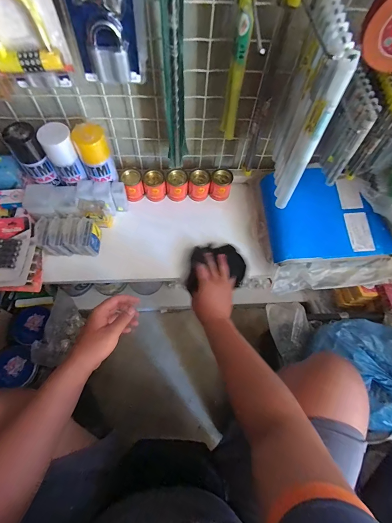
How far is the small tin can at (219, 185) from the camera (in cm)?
71.9
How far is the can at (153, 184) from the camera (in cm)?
71.7
